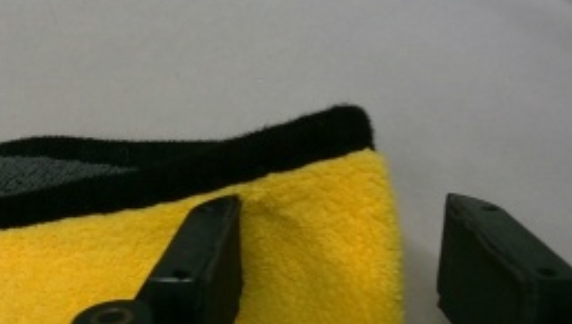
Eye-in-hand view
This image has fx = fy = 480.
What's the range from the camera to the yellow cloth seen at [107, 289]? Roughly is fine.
about 4 inches
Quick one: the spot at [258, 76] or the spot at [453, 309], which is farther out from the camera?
the spot at [258, 76]
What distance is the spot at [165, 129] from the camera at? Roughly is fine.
about 6 inches
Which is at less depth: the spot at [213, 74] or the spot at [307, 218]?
the spot at [307, 218]
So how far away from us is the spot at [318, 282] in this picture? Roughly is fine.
about 3 inches
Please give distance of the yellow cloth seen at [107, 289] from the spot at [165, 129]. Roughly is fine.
about 3 inches
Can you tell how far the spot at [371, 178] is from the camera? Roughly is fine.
about 3 inches
